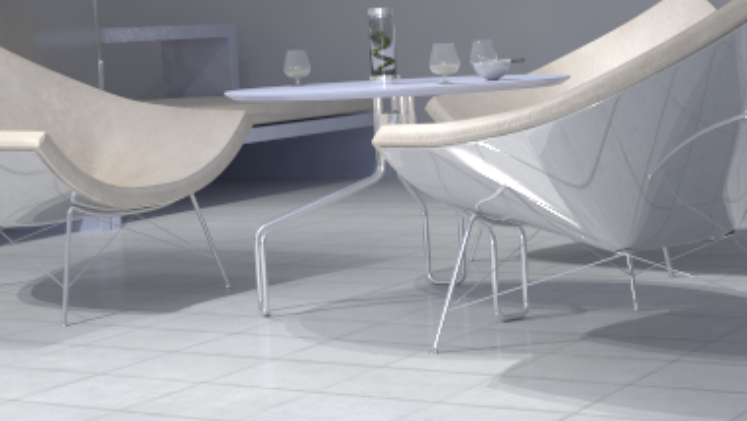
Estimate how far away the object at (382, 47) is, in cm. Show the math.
Opposite edges: (380, 6), (385, 78)
Actual size ≈ 17.7 cm
Apparent size = √((385 - 380)² + (78 - 6)²) = 72 px
Focal length ≈ 1740 px
Distance = focal length · actual size / apparent size = 1740 · 17.7 / 72 = 427.8 cm
